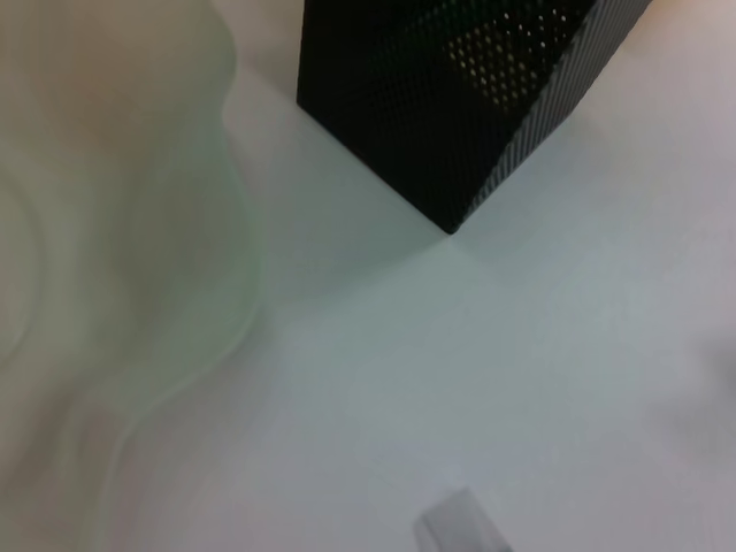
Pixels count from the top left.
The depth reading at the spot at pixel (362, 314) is 225 mm.
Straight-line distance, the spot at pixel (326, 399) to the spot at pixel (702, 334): 129 mm.
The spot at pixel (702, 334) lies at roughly 238 mm from the camera.
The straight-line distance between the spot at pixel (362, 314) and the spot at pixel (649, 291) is 100 mm.
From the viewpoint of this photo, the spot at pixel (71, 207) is 220 mm away.
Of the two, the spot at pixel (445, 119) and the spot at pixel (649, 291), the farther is the spot at pixel (649, 291).
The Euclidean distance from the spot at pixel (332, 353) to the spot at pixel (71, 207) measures 93 mm.
